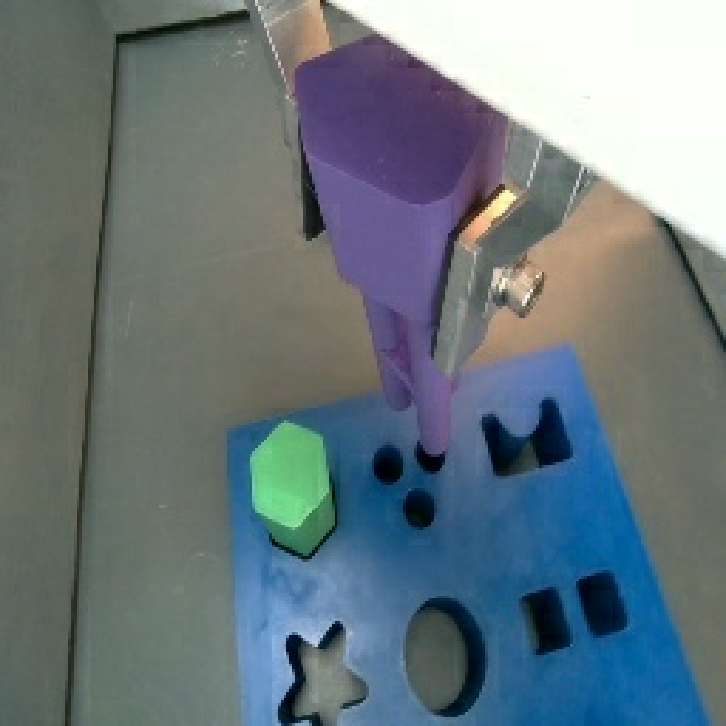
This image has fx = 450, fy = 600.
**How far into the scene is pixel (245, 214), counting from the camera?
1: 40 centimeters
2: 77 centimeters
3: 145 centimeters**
1

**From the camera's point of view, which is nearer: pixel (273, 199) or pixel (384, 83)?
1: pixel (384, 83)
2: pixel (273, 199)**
1

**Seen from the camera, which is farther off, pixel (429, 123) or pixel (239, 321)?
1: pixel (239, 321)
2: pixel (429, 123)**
1

